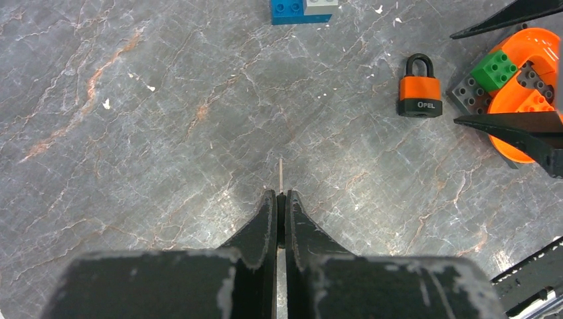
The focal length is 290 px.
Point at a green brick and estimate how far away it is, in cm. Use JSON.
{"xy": [495, 69], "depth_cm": 31.3}
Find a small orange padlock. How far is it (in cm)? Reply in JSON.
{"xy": [421, 96], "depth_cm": 31.0}
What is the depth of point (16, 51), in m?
0.283
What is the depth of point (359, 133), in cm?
32.5
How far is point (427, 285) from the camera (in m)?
0.031
